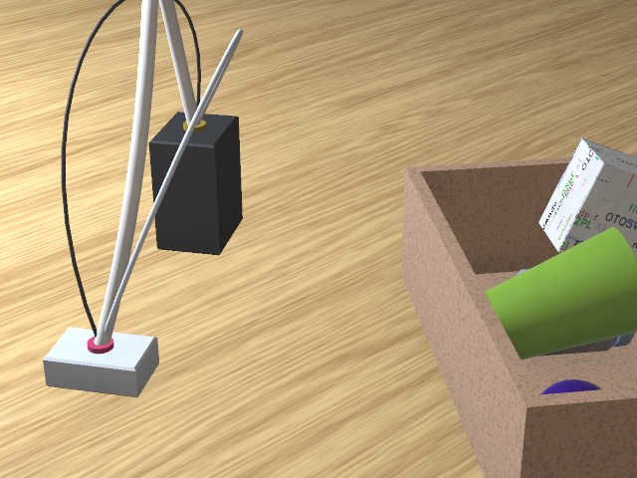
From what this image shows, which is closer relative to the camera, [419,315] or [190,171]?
[419,315]

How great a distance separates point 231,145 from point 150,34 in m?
0.262

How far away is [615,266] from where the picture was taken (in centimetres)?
83.3

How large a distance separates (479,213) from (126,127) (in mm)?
593

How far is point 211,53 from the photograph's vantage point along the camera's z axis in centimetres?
180.9

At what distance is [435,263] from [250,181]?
1.394ft

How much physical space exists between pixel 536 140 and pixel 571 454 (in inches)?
30.14

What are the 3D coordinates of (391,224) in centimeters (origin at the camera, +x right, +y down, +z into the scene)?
(8.1, -1.6, 125.6)

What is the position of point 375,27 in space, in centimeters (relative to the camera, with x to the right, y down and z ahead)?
(9.8, -36.1, 193.2)

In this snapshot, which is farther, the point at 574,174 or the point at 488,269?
the point at 488,269

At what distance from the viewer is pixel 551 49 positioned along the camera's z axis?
5.967 ft

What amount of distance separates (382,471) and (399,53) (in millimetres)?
1048

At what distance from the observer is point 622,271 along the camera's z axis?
2.727 ft

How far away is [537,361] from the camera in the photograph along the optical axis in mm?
1003

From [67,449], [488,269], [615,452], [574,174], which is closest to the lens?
[615,452]

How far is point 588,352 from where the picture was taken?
1003 millimetres

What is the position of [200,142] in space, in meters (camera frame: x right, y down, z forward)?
(-0.119, -0.097, 1.142)

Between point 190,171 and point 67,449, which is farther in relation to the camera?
point 190,171

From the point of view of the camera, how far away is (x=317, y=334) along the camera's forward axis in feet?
3.451

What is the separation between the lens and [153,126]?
4.997 ft

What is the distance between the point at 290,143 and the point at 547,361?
572mm

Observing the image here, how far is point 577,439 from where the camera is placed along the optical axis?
0.761 metres

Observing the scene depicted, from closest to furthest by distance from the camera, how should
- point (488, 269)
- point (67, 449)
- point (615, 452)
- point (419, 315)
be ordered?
point (615, 452) → point (67, 449) → point (419, 315) → point (488, 269)
